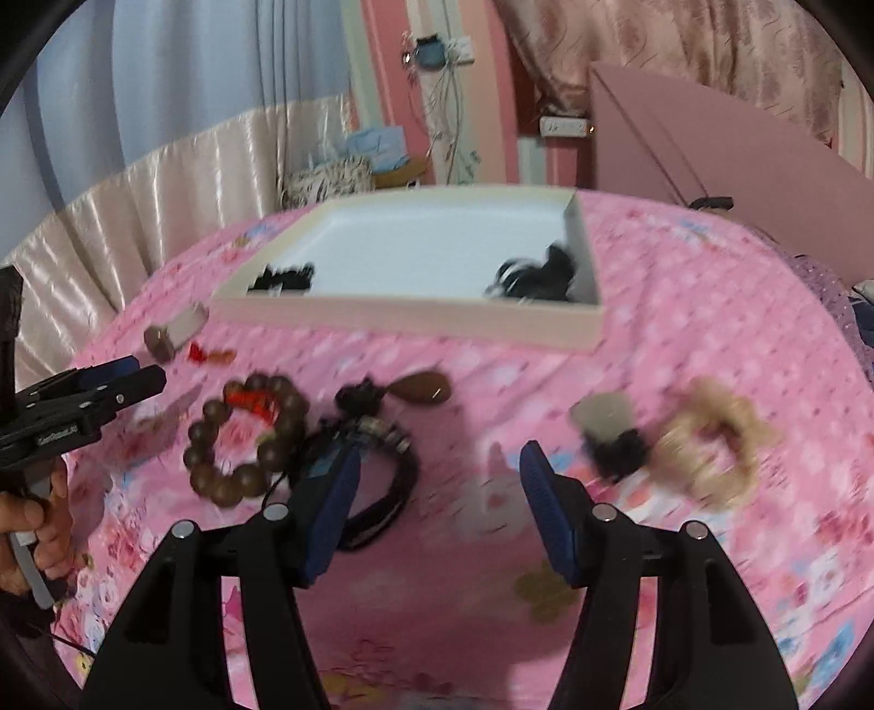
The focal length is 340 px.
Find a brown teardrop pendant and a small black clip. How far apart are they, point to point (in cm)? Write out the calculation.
Brown teardrop pendant: pixel (424, 388), depth ≈ 18.8 cm
Small black clip: pixel (618, 451), depth ≈ 13.3 cm
Offset in the image plane ≈ 9.2 cm
Depth offset = 18.8 − 13.3 = 5.5 cm
Total distance = √(offset in the image plane² + depth offset²) = √(9.2² + 5.5²) = 10.7 cm
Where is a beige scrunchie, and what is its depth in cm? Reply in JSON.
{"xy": [710, 443], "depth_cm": 13.2}
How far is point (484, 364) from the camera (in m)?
0.20
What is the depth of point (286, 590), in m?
0.05
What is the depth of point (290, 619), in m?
0.04
